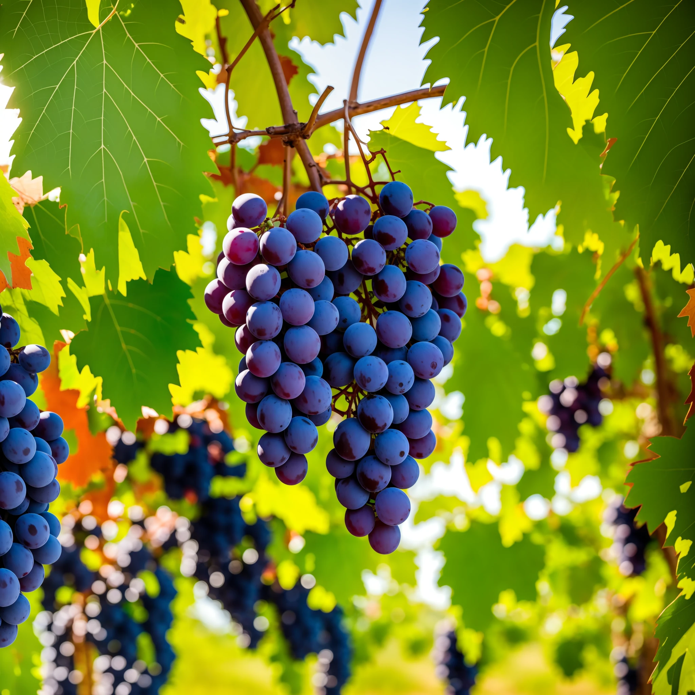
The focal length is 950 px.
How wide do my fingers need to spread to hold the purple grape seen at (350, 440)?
1.7cm
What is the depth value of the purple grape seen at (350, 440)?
43.9cm
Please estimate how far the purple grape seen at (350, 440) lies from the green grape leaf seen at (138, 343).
19.2cm
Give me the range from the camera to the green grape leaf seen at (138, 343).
57.5cm
